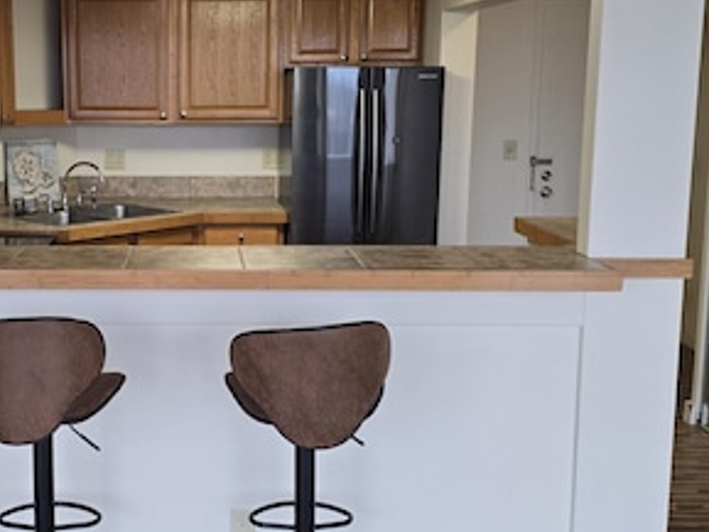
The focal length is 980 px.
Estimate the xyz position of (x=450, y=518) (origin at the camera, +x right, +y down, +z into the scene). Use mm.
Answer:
(268, 740, 2968)

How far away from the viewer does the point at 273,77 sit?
5.44m

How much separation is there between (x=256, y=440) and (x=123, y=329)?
51cm

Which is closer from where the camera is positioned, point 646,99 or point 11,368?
point 11,368

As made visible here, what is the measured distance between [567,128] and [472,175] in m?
0.62

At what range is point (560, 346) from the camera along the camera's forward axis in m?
2.93

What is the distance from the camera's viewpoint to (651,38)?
2.86m

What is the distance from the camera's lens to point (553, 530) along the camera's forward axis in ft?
9.89

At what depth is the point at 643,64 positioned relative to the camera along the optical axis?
2.87m

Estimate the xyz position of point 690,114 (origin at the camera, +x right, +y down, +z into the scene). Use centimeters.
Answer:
(91, -42, 290)

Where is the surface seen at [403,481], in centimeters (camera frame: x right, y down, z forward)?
(13, 63, 293)

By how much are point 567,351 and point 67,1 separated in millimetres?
3478

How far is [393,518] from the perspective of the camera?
2.94 m

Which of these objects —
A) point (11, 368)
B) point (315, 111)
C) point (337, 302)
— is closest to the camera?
point (11, 368)

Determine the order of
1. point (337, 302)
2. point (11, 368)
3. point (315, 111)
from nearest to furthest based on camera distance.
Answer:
point (11, 368)
point (337, 302)
point (315, 111)

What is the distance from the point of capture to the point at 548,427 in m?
2.97

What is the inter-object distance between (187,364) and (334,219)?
8.19 ft

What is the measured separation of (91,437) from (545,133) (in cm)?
410

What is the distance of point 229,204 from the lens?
18.4 feet

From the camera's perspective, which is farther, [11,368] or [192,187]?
[192,187]

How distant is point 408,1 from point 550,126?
4.01ft

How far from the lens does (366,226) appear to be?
5215 millimetres

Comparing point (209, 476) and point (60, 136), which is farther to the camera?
point (60, 136)
